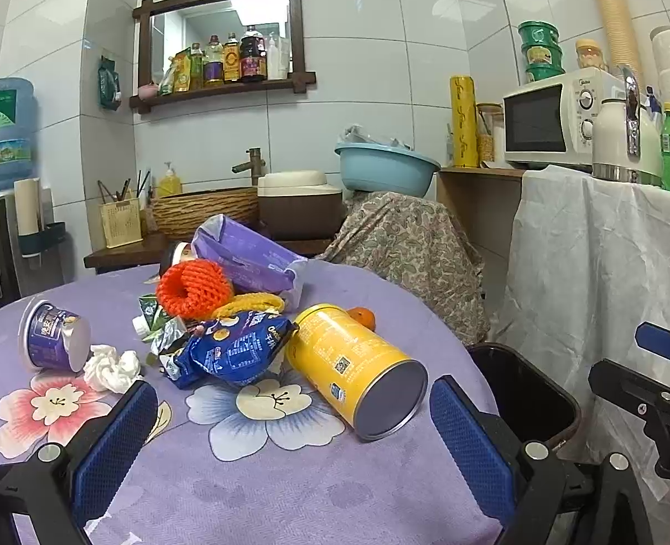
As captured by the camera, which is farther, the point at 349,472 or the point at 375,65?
the point at 375,65

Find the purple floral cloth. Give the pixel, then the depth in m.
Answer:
[270,522], 0.157 m

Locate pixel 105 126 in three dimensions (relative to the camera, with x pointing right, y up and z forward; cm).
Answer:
(-82.1, 55.4, 95.6)

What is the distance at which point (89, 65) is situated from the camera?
0.778m

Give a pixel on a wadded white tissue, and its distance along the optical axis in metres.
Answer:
[113,366], 0.253 metres

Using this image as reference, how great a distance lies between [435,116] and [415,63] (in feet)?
0.810

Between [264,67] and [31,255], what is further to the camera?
[264,67]

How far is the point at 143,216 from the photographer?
1124 mm

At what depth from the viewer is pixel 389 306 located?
455mm

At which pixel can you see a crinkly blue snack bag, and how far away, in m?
(237,348), 0.262 m

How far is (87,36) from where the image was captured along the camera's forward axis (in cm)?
72.3

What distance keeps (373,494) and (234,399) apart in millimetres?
150

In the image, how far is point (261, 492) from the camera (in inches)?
7.00

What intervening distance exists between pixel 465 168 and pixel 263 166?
0.774 metres

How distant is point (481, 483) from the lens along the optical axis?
7.1 centimetres

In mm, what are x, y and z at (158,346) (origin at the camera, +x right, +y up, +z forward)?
(-159, -68, 273)

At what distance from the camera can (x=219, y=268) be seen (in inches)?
14.33

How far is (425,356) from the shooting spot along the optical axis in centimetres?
34.1

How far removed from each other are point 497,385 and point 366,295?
414mm

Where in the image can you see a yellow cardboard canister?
(357,369)

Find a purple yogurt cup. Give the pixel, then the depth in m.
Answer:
(54, 336), 0.251 m

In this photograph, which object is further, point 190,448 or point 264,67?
point 264,67
